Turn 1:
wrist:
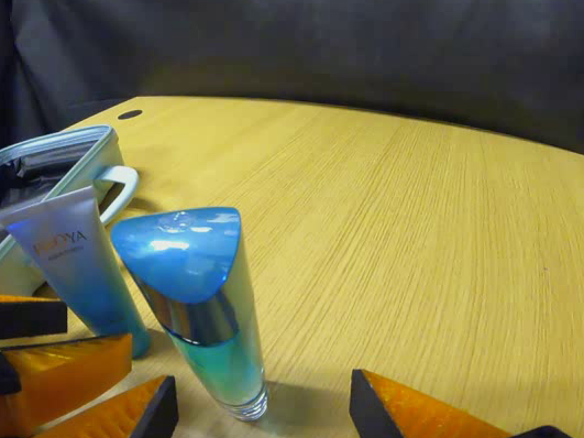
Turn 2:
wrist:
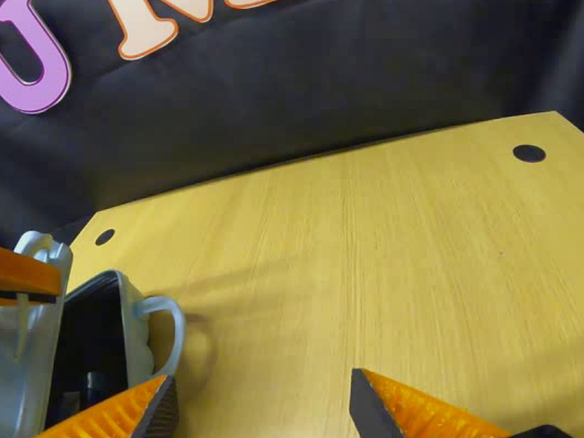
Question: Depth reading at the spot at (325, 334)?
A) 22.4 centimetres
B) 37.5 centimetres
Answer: B

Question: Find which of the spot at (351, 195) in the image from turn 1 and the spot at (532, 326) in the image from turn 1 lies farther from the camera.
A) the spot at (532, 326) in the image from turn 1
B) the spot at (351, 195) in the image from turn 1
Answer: B

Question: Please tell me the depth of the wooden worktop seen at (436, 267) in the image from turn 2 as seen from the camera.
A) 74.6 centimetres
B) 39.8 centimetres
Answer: B

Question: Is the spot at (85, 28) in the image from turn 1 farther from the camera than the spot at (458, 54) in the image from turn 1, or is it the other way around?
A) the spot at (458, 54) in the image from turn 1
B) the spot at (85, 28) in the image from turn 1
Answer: B

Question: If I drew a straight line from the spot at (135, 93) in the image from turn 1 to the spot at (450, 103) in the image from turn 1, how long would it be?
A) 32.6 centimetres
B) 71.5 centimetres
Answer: B

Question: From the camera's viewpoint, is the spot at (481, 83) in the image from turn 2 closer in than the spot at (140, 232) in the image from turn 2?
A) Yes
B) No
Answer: A

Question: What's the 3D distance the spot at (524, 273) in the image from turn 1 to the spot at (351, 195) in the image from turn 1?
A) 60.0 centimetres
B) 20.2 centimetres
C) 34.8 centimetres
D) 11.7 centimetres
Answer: B

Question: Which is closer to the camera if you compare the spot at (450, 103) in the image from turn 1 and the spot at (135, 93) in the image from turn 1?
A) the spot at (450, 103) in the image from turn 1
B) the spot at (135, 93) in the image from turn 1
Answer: A

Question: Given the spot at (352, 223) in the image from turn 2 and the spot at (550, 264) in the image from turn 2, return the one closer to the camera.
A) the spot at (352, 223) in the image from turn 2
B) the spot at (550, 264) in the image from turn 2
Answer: B

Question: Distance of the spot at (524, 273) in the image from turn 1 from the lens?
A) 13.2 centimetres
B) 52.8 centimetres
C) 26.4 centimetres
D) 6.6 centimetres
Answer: C

